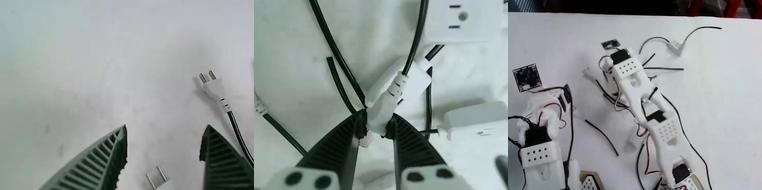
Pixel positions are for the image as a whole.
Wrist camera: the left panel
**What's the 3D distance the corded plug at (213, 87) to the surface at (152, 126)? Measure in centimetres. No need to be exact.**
~7 cm

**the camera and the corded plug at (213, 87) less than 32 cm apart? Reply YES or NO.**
YES

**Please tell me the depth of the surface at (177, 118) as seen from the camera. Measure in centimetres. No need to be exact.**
~22 cm

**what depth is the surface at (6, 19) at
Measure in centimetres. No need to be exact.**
~25 cm

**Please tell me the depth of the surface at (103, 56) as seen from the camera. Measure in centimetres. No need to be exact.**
~24 cm

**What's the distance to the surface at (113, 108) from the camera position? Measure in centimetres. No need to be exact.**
~22 cm

